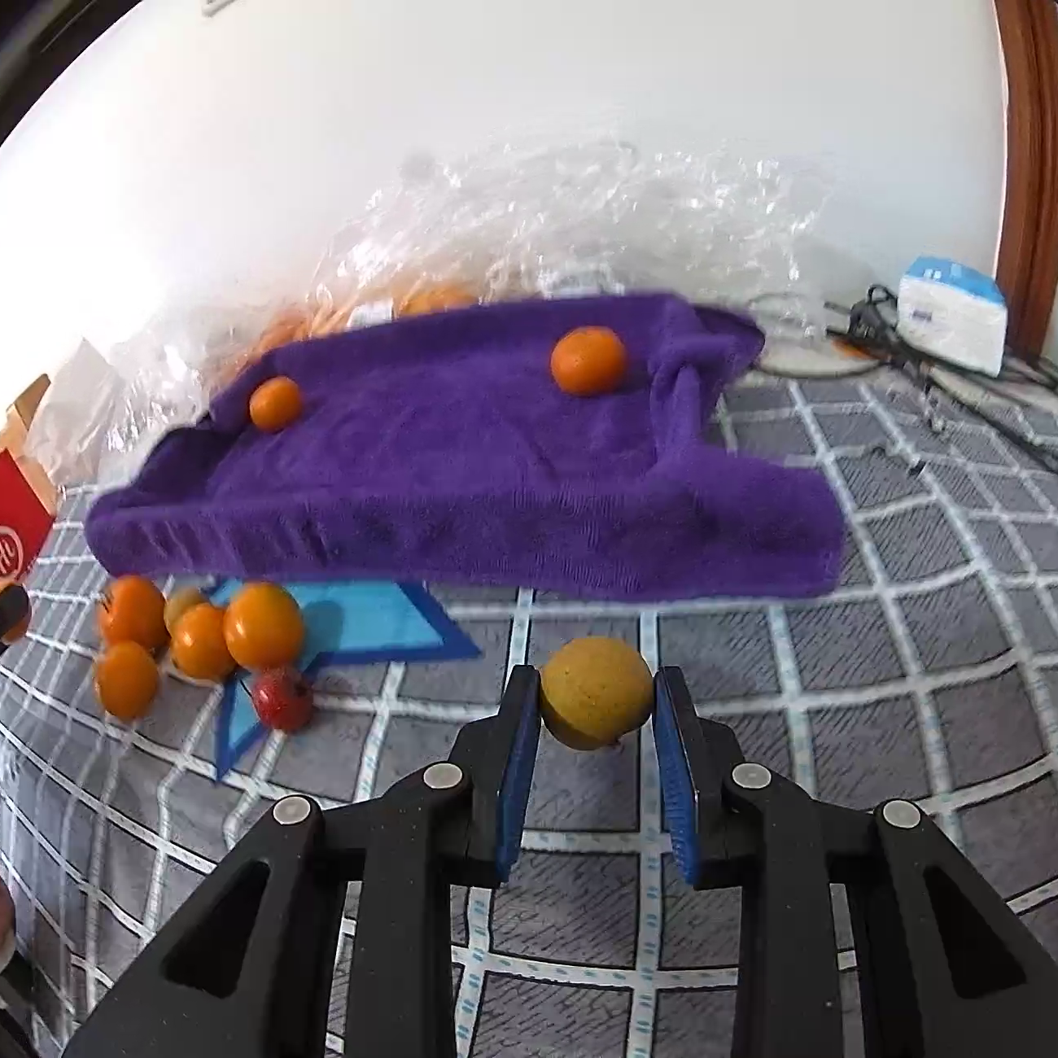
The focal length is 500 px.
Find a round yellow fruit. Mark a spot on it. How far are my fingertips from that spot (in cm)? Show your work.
Where the fingertips would meet: at (600, 691), depth ~ 12.9 cm
Round yellow fruit: at (596, 692), depth ~ 11.0 cm
Forward = object depth - fingertip depth = 11.0 - 12.9 = -1.9 cm
Right of the fingertips ~ -0.1 cm
Down from the fingertips ~ -0.5 cm
Total distance = sqrt(forward**2 + right**2 + down**2) = sqrt((-1.9)**2 + (-0.1)**2 + (-0.5)**2) = 2.0 cm
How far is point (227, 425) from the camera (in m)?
0.273
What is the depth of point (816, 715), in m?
0.132
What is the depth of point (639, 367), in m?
0.276
